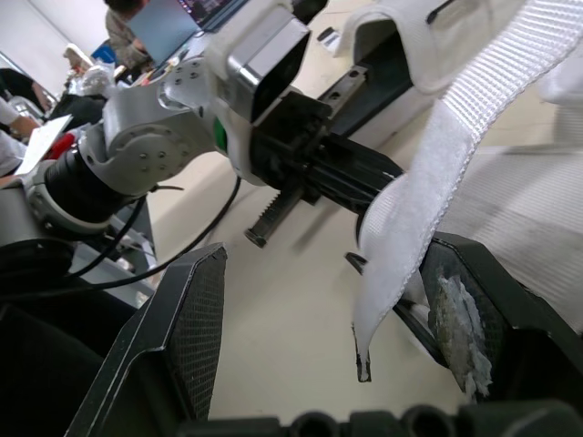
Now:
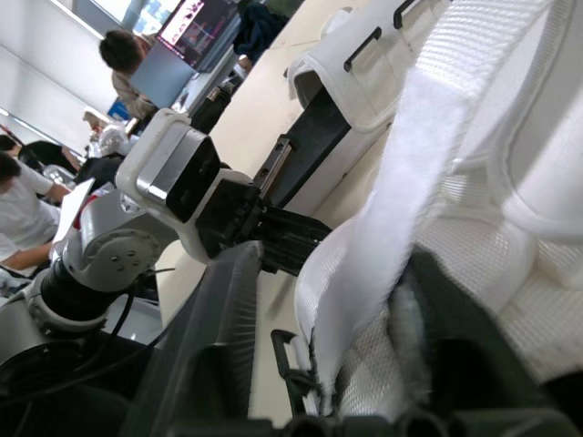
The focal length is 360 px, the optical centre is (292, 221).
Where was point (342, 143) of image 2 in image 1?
[401, 99]
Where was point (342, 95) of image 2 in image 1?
[414, 48]
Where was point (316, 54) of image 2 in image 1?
[391, 4]
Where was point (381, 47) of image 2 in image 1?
[464, 8]
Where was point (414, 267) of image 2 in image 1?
on the gripper
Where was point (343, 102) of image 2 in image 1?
[413, 56]
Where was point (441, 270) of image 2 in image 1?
on the gripper
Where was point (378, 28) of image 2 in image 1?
out of view
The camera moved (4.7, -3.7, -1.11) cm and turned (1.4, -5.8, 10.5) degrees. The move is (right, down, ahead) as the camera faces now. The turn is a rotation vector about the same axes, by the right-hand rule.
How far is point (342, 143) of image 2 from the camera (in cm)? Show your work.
In image 1: (401, 99)
Lens distortion: small
Corrected for the turn = (401, 99) rotated by (-1.4, 5.8, -10.5) degrees = (417, 83)
Parallax in x = 417 - 342 = 75 px
Pixels from centre = 417 - 292 = 125 px
Depth = (focal length * move right - pixels from centre * move ahead) / parallax = (360 * 4.7 - 125 * (-1.11)) / 75 = (1692 - (-138.75)) / 75 = 1830.75 / 75 = 24.4 cm
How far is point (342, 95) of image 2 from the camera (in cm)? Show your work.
In image 1: (414, 48)
Lens distortion: small
Corrected for the turn = (414, 48) rotated by (-1.4, 5.8, -10.5) degrees = (420, 30)
Parallax in x = 420 - 342 = 78 px
Pixels from centre = 420 - 292 = 128 px
Depth = (focal length * move right - pixels from centre * move ahead) / parallax = (360 * 4.7 - 128 * (-1.11)) / 78 = (1692 - (-142.08)) / 78 = 1834.08 / 78 = 23.5 cm
